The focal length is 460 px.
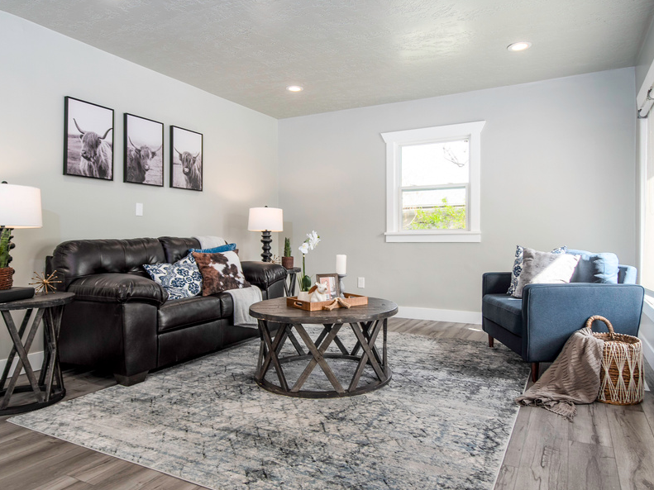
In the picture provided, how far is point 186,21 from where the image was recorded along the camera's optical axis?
10.5 feet

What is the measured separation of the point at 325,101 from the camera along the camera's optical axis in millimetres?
5075

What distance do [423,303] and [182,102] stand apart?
3213 mm

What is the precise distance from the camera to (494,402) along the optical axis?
2.47 metres

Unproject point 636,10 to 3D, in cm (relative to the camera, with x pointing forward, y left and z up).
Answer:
(299, -203, 154)

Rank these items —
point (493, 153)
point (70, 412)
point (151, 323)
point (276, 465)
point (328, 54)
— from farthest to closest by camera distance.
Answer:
point (493, 153)
point (328, 54)
point (151, 323)
point (70, 412)
point (276, 465)

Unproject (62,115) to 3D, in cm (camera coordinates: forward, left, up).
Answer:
(345, 194, 95)

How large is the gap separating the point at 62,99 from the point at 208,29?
3.94 feet

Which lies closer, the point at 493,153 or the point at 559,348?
the point at 559,348

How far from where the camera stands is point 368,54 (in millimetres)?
3787

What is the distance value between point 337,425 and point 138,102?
3.28 meters

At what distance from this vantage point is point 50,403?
8.23ft

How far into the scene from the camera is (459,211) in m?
4.87

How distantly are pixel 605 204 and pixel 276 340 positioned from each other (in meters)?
3.30

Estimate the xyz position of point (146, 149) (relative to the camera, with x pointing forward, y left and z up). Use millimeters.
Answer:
(4096, 1581, 842)

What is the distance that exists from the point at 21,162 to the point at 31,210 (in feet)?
2.63

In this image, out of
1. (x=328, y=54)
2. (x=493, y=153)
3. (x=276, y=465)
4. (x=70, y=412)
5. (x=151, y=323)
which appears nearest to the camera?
(x=276, y=465)

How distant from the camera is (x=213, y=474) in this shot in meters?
1.73

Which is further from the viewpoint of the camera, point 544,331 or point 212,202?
point 212,202

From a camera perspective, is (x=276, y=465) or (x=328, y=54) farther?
(x=328, y=54)

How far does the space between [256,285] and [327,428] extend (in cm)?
207

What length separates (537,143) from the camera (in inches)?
174

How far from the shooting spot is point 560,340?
8.95 ft
